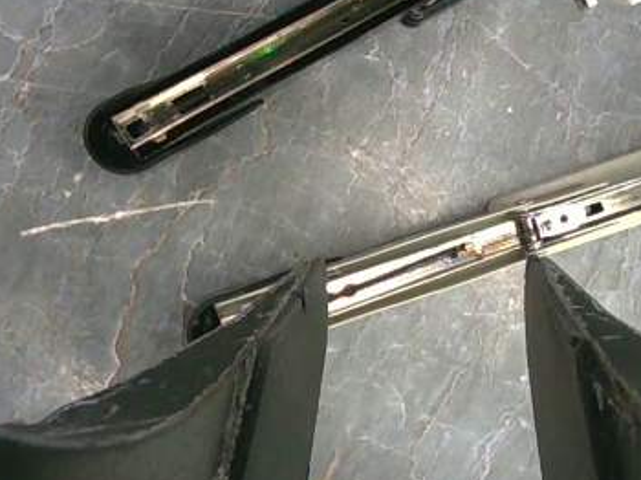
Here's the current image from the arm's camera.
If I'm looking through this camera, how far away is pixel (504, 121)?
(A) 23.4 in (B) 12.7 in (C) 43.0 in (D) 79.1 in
B
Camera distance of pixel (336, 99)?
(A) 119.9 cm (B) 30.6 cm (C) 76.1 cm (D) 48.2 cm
B
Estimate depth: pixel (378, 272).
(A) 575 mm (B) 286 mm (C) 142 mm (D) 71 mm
B
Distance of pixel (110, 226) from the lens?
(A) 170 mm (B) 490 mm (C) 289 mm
C
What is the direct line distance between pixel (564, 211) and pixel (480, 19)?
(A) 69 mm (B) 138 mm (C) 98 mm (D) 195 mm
C
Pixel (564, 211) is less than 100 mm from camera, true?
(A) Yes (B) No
B
